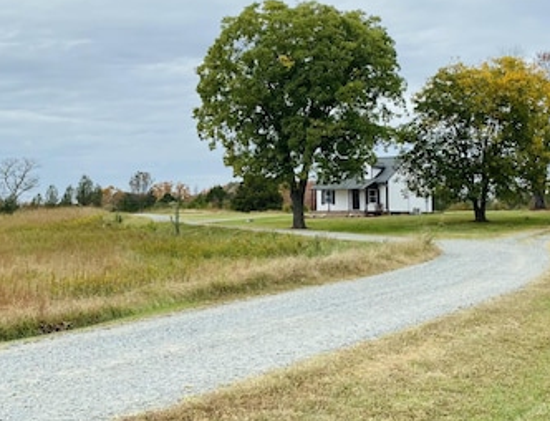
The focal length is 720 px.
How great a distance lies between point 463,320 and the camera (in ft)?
33.9

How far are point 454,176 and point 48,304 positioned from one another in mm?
31424

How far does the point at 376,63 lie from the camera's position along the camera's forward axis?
38.2 metres

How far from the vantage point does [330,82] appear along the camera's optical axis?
37619mm

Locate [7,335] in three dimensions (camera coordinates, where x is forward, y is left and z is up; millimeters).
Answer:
(10509, 3810, -1765)

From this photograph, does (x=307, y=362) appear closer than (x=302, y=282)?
Yes

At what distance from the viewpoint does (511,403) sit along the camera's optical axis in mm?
6452

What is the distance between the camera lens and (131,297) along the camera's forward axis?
12851mm

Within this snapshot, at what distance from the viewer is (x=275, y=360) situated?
8285mm

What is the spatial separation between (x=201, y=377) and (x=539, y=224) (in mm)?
34334

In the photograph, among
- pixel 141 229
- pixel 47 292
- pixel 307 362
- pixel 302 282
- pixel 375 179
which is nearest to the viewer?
pixel 307 362

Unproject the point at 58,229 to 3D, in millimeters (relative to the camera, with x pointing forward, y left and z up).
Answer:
(35325, 10490, -890)

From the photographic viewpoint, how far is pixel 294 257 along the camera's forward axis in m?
18.0

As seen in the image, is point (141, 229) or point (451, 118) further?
point (451, 118)

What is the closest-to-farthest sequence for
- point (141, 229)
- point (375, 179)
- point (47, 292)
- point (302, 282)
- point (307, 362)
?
point (307, 362) < point (47, 292) < point (302, 282) < point (141, 229) < point (375, 179)

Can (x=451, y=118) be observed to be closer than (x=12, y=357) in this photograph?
No

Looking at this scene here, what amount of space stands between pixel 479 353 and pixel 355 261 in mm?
9646

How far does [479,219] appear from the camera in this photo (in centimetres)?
4123

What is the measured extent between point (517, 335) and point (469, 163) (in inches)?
1264

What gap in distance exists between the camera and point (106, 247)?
22008 mm

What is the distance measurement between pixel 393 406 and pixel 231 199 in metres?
67.0

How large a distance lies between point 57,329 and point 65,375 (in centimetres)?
330

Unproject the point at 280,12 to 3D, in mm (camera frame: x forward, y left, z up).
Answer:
(38690, -320, 10820)
